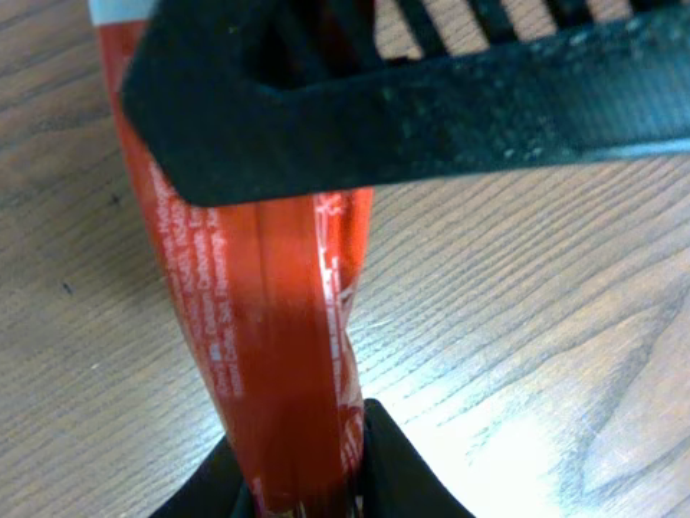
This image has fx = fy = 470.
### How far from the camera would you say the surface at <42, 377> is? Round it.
~17 cm

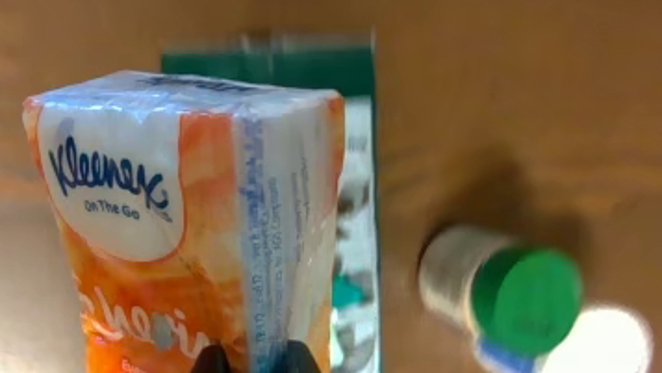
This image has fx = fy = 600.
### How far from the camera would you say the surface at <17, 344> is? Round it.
~34 cm

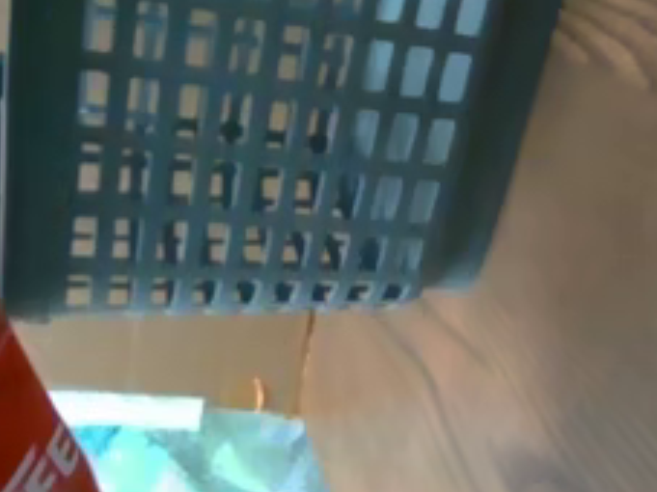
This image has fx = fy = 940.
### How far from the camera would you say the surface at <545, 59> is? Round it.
~52 cm

